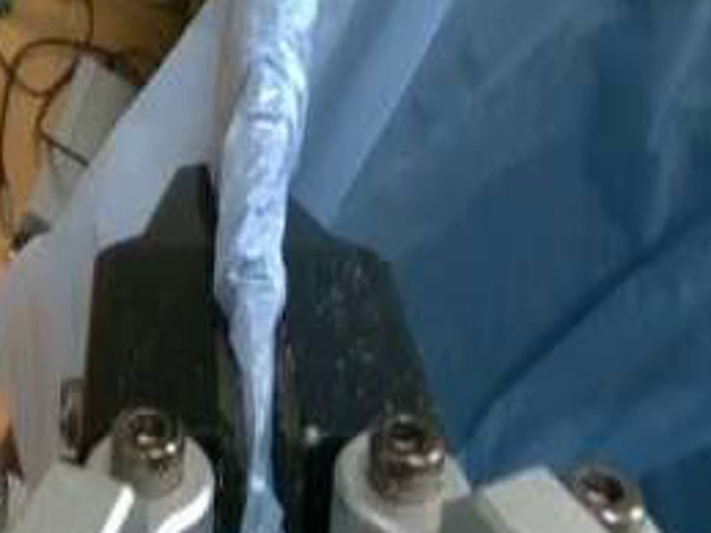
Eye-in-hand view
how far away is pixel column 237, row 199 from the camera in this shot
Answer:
about 9.8 centimetres
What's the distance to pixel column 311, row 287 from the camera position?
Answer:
about 10.2 centimetres
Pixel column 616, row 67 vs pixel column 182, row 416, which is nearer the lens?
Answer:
pixel column 182, row 416
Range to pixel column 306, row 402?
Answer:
about 8.9 centimetres
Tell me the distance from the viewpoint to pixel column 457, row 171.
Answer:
about 20.7 centimetres
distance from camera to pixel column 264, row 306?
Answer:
about 9.6 centimetres
